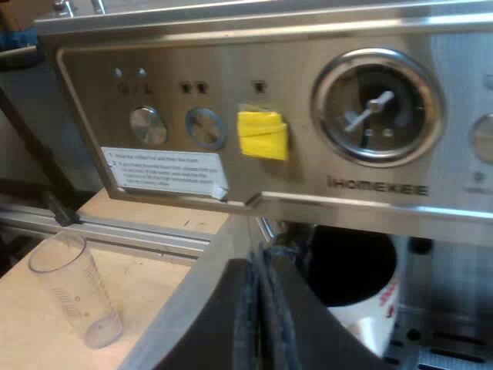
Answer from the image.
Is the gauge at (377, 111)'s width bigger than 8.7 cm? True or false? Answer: false
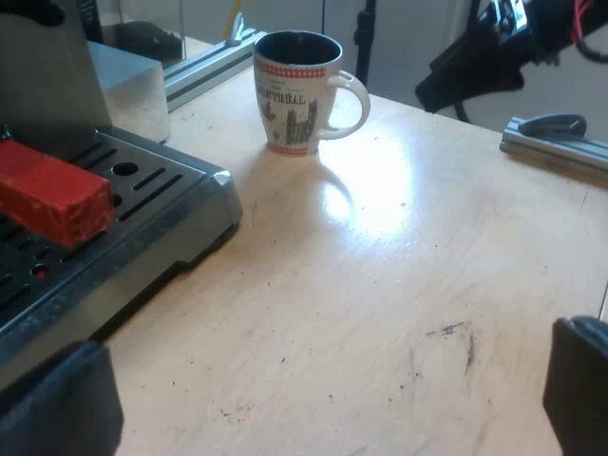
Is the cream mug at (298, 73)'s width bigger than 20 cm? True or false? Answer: false
